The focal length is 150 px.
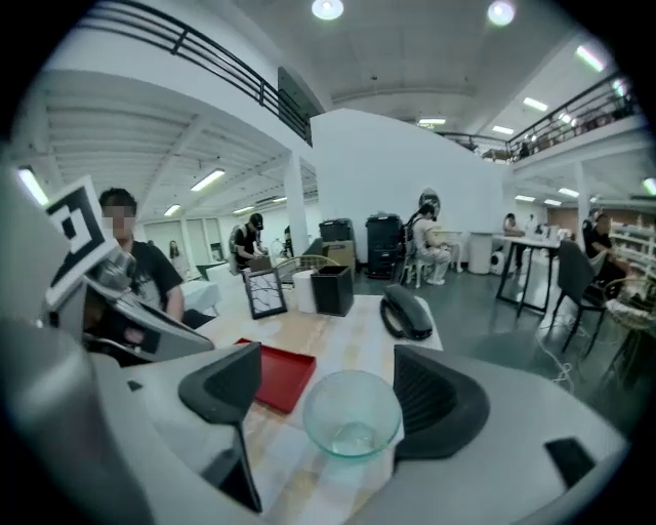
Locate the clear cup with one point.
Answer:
(351, 412)

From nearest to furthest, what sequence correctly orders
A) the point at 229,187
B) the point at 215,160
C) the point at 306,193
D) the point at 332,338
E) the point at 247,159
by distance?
1. the point at 332,338
2. the point at 215,160
3. the point at 247,159
4. the point at 229,187
5. the point at 306,193

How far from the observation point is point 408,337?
269 mm

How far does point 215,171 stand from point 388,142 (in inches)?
126.20

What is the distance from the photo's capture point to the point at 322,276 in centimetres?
37.5

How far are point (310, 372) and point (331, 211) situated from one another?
10.064ft

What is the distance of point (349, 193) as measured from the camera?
283.5 cm

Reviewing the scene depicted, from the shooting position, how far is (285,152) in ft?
7.29

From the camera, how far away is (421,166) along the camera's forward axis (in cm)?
234.7

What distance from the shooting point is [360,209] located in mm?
2829

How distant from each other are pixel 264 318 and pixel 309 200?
4.13 metres

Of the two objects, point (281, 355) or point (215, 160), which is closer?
point (281, 355)

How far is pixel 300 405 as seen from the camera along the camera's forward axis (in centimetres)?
17.0

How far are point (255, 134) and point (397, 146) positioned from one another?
2.47 meters

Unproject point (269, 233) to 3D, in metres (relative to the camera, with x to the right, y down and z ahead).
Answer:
(-1.893, -1.076, 4.681)

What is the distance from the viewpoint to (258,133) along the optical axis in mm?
1580

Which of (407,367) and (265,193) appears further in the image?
(265,193)

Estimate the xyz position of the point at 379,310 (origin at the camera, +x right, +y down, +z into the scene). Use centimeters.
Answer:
(13.5, 11.4, 39.0)
